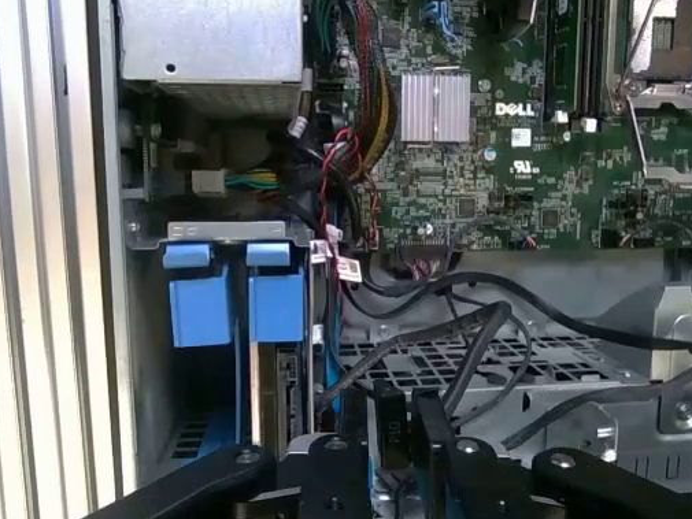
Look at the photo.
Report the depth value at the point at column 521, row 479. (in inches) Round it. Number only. 4
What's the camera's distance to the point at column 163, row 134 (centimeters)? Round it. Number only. 22
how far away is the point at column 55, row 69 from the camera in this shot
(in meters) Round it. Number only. 0.34
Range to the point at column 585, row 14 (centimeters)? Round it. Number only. 33
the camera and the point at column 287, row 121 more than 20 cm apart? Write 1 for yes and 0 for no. 1
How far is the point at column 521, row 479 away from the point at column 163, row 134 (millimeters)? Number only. 189
